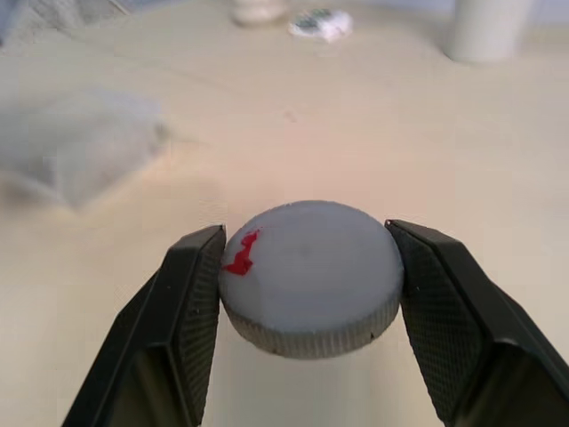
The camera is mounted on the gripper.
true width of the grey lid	4.4 centimeters
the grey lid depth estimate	8.3 centimeters
